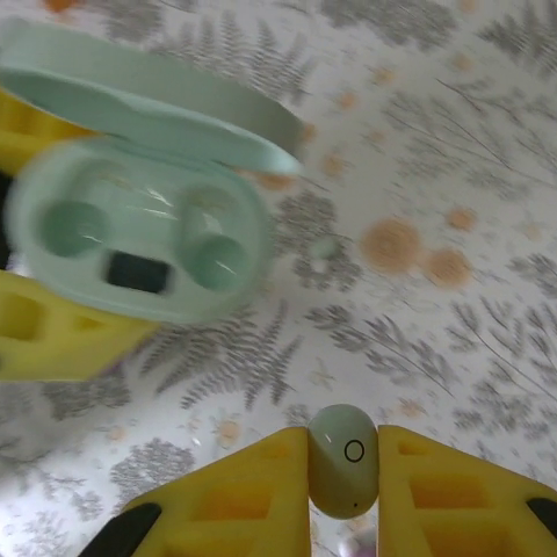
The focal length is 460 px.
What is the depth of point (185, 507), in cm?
6.2
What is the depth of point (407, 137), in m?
0.345
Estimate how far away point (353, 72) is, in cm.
36.6
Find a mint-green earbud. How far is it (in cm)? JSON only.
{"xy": [341, 453], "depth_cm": 8.4}
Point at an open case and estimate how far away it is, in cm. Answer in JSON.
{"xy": [147, 232], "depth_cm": 10.8}
